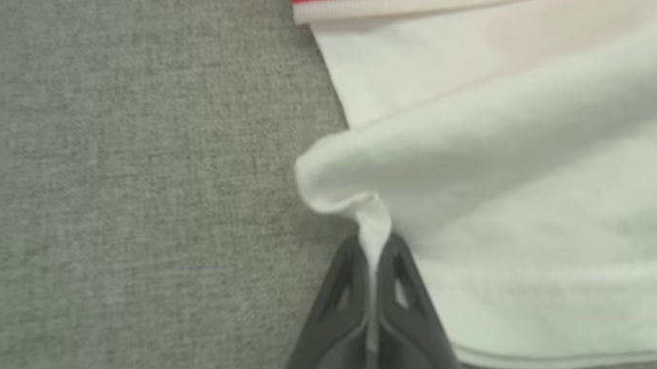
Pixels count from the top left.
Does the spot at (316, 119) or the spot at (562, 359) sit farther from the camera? The spot at (316, 119)
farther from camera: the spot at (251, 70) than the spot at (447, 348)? Yes
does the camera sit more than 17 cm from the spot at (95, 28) No
